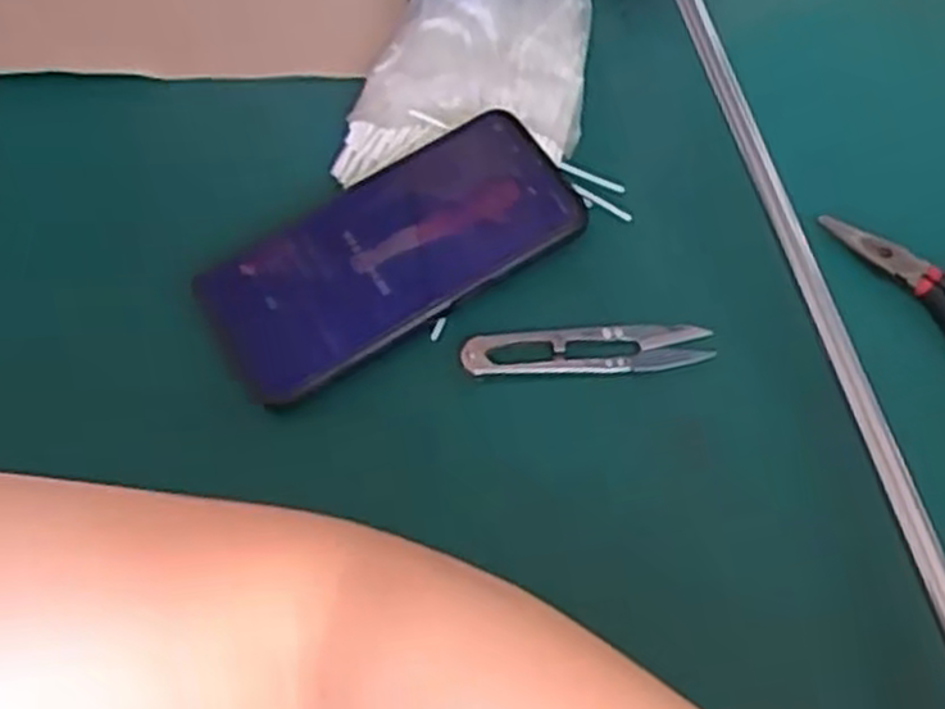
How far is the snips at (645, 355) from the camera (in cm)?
42.2
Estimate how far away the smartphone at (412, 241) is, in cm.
44.1
